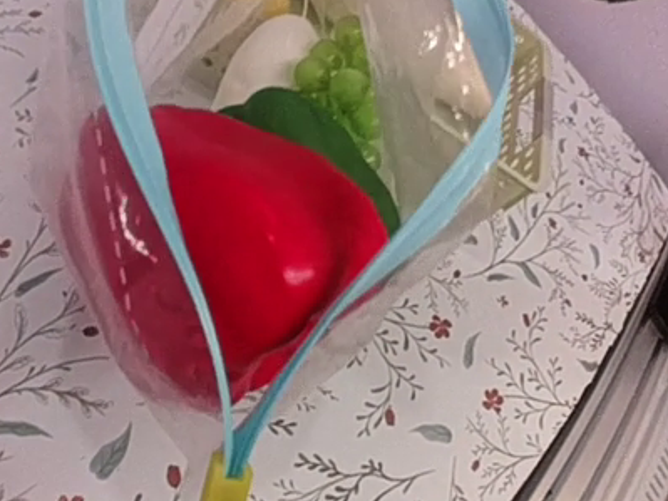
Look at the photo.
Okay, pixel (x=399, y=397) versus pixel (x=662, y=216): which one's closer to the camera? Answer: pixel (x=399, y=397)
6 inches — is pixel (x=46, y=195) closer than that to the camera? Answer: No.
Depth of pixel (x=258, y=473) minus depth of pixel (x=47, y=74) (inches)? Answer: -1.9
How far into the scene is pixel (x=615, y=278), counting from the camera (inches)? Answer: 19.8
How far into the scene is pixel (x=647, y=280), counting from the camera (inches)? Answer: 21.2
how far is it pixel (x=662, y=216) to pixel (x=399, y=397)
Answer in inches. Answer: 18.7
